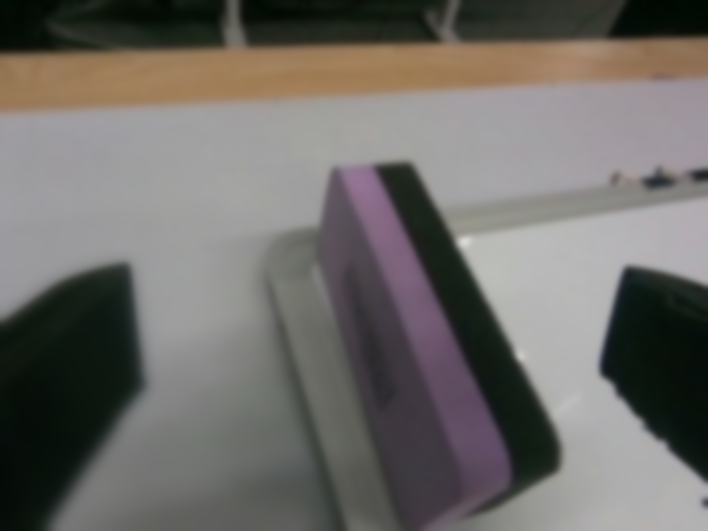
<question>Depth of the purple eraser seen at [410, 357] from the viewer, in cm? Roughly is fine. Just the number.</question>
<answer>12</answer>
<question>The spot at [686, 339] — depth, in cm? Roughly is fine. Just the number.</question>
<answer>8</answer>
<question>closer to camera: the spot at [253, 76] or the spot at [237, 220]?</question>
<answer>spot at [237, 220]</answer>
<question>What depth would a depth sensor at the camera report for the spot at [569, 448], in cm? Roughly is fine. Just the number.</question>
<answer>17</answer>
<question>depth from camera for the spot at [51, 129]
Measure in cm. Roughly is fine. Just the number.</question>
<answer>23</answer>
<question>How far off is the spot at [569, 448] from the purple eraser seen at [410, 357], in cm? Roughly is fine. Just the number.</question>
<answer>8</answer>
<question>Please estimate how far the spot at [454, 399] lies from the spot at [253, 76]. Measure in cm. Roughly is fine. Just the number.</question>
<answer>28</answer>
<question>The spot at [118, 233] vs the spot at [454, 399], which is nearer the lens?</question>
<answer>spot at [454, 399]</answer>
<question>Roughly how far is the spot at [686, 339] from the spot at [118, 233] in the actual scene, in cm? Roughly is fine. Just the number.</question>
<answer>20</answer>
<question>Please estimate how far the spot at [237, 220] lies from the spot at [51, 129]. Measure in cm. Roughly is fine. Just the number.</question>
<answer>11</answer>
